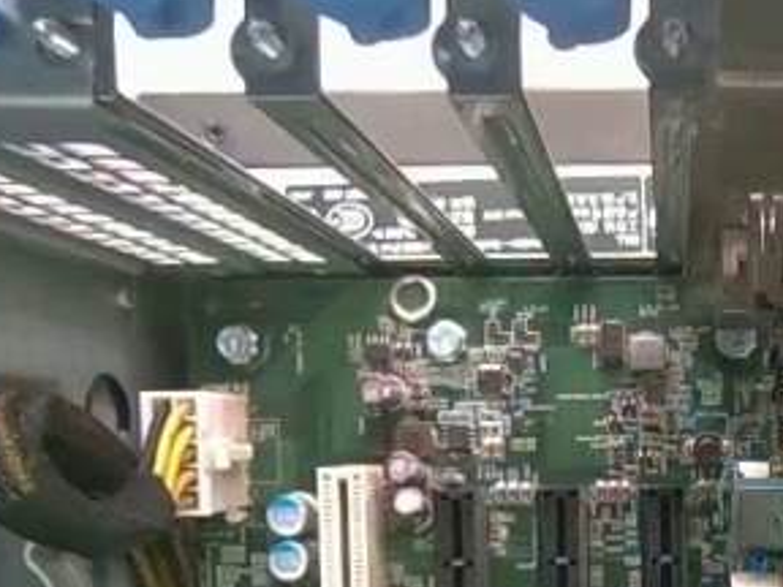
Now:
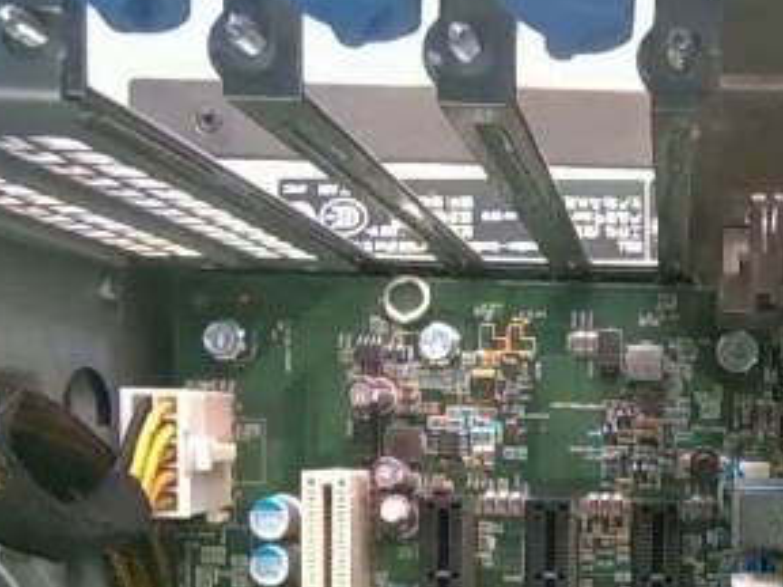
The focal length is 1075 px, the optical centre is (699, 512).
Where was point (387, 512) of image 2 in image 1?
[401, 504]
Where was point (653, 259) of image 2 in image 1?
[651, 251]
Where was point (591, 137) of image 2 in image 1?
[592, 135]
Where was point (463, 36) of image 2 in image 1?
[471, 32]
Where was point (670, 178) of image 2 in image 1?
[667, 166]
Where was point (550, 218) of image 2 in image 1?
[552, 213]
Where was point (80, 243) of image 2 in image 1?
[98, 252]
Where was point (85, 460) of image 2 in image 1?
[109, 461]
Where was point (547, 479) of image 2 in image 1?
[556, 468]
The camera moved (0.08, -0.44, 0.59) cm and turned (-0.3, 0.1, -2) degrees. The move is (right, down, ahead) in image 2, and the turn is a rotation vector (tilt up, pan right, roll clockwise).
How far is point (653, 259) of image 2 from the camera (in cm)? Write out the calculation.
Match in image 1: (651, 251)
Lens distortion: small
With the camera's turn undone = (651, 251) rotated by (0.3, -0.1, 2) degrees = (658, 243)
Parallax in y = 243 - 259 = -16 px
Pixels from centre = 243 - 512 = -269 px
Depth = (focal length * move down - pixels from centre * move ahead) / parallax = (1075 * (-0.44) - (-269) * 0.59) / (-16) = (-473 - (-158.71)) / (-16) = -314.29 / (-16) = 19.6 cm
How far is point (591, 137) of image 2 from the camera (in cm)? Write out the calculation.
Match in image 1: (592, 135)
Lens distortion: small
With the camera's turn undone = (592, 135) rotated by (0.3, -0.1, 2) degrees = (603, 125)
Parallax in x = 603 - 591 = 12 px
Pixels from centre = 603 - 699 = -96 px
Depth = (focal length * move right - pixels from centre * move ahead) / parallax = (1075 * 0.08 - (-96) * 0.59) / 12 = (86 - (-56.64)) / 12 = 142.64 / 12 = 11.9 cm
